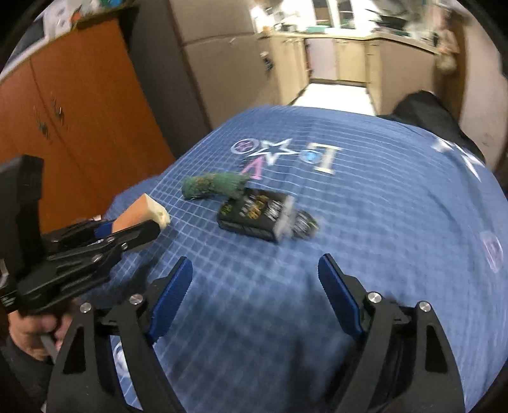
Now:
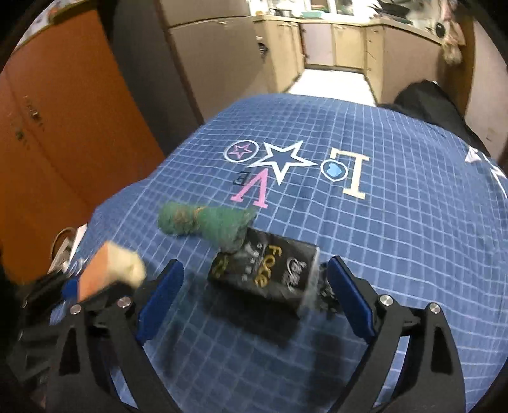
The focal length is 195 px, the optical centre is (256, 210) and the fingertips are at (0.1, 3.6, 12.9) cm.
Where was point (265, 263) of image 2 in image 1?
[255, 202]
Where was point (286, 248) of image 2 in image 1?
[270, 196]
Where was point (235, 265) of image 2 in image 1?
[235, 208]
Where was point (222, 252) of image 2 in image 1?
[227, 202]
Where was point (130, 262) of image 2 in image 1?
[161, 210]
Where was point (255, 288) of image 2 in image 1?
[249, 220]
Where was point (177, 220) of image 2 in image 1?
[197, 185]
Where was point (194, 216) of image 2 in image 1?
[211, 178]
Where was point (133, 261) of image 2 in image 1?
[163, 211]
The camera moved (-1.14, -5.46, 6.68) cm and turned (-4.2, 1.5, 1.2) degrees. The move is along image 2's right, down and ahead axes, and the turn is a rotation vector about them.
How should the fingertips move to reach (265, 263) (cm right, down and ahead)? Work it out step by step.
Match in image 1: (255, 202)
Lens distortion: small
Corrected for the turn = (255, 202) rotated by (4.2, -1.5, -1.2) degrees = (250, 188)
Parallax in y = 188 − 263 = -75 px
Pixels from centre = 188 − 210 = -22 px
Depth = (focal length × move down − pixels from centre × move ahead) ÷ parallax = (195 × (-5.46) − (-22) × 6.68) ÷ (-75) = (-1064.7 − (-146.96)) ÷ (-75) = -917.74 ÷ (-75) = 12.2 cm
Right of the camera = (x − centre x) × depth ÷ focal length = (265 − 256) × 12.2 ÷ 195 = 0.6 cm
Down from the camera = (y − centre y) × depth ÷ focal length = (263 − 210) × 12.2 ÷ 195 = 3.3 cm
From the fingertips = (right, down, depth) − fingertips = (0.6, 3.3, 12.2) − (0.1, 3.6, 12.9) = (0.5, -0.3, -0.7) cm
Is that point where the fingertips would close? yes
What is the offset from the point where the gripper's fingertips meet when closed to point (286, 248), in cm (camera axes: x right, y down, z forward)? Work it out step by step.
Match in image 1: (270, 196)
Lens distortion: small
Corrected for the turn = (270, 196) rotated by (4.2, -1.5, -1.2) degrees = (265, 181)
Parallax in y = 181 − 248 = -67 px
Pixels from centre = 181 − 210 = -29 px
Depth = (focal length × move down − pixels from centre × move ahead) ÷ parallax = (195 × (-5.46) − (-29) × 6.68) ÷ (-67) = (-1064.7 − (-193.72)) ÷ (-67) = -870.98 ÷ (-67) = 13.0 cm
Right of the camera = (x − centre x) × depth ÷ focal length = (286 − 256) × 13.0 ÷ 195 = 2.0 cm
Down from the camera = (y − centre y) × depth ÷ focal length = (248 − 210) × 13.0 ÷ 195 = 2.5 cm
From the fingertips = (right, down, depth) − fingertips = (2.0, 2.5, 13.0) − (0.1, 3.6, 12.9) = (1.9, -1.1, 0.1) cm
Is that point where the fingertips would close? maybe
